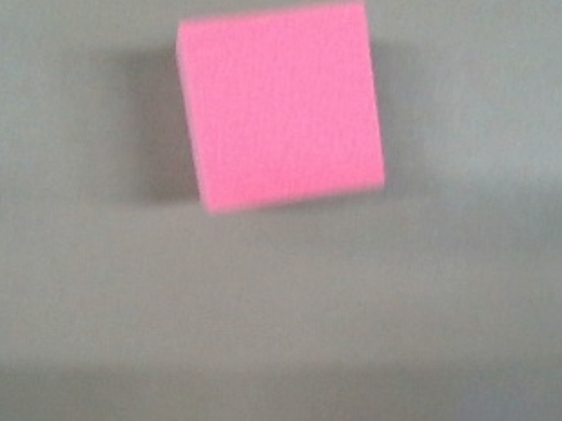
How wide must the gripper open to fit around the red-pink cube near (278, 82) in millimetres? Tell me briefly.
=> It's about 61 millimetres across.
